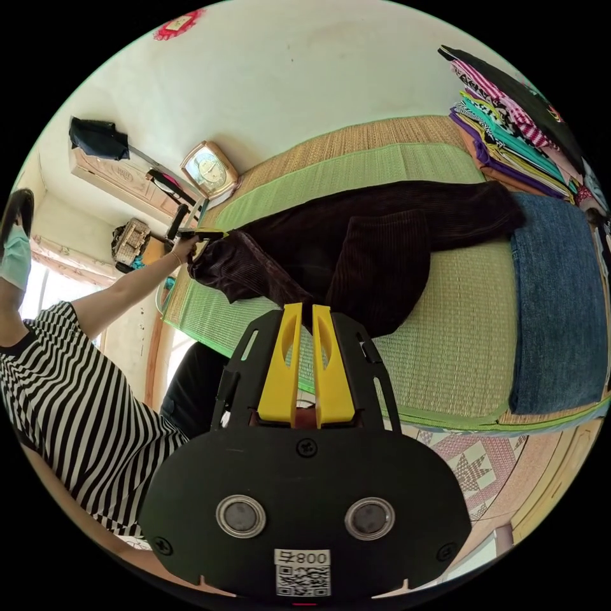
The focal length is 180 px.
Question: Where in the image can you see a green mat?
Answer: (458, 331)

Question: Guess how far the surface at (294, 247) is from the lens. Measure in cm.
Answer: Its depth is about 40.8 centimetres.

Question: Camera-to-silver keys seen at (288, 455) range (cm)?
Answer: The camera can't see the silver keys from here.

